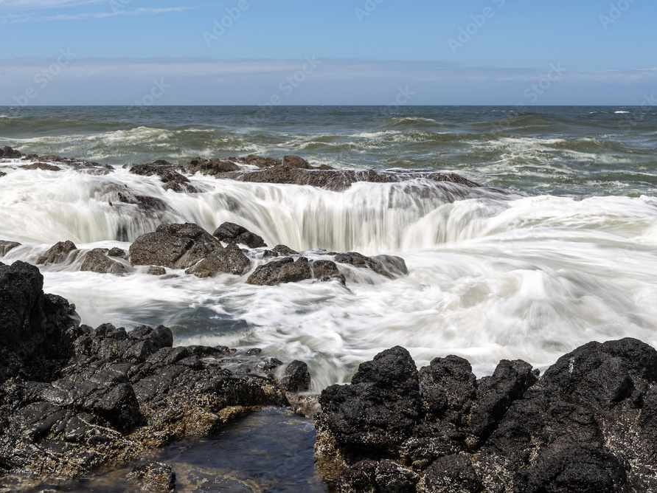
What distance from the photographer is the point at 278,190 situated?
39.8 feet

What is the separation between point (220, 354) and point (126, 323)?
4.79 feet

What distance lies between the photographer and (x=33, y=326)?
186 inches

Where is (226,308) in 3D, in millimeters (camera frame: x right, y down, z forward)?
(-1051, 643, 6437)

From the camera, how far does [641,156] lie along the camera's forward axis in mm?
24089

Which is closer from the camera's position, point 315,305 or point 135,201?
point 315,305

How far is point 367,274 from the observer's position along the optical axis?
7682 millimetres

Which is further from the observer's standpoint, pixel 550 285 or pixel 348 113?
pixel 348 113

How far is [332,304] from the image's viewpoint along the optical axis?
6681 millimetres

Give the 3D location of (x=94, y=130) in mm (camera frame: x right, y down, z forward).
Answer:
(-13224, -6570, 35182)

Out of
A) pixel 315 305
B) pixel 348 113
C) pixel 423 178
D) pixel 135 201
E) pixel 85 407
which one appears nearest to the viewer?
pixel 85 407

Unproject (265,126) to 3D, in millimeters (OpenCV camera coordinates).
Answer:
(-4065, -7767, 40452)

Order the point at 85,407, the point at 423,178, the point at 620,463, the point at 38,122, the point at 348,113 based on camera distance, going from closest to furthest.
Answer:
the point at 620,463 → the point at 85,407 → the point at 423,178 → the point at 38,122 → the point at 348,113

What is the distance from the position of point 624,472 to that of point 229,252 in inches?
219

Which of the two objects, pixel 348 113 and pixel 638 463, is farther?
pixel 348 113

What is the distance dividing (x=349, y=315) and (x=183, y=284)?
6.94 ft

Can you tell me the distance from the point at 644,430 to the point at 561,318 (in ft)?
9.35

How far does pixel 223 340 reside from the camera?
5629 millimetres

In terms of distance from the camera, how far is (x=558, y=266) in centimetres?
868

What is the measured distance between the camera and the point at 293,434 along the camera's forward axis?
3912mm

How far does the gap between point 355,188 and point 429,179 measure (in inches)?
65.1

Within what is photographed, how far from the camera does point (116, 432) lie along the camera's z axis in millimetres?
3697

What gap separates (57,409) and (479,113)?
228ft
